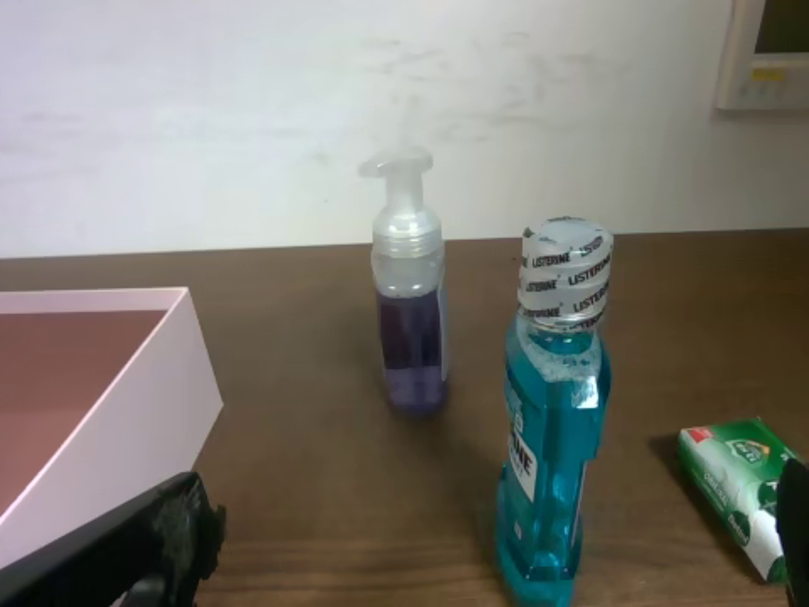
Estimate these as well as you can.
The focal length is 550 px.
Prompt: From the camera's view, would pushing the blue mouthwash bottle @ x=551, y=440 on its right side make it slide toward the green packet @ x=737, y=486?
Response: No

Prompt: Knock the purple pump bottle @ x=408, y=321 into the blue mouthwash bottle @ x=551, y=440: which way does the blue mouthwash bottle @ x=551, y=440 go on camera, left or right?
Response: Right

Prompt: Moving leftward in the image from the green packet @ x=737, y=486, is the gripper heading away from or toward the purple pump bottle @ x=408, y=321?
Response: Toward

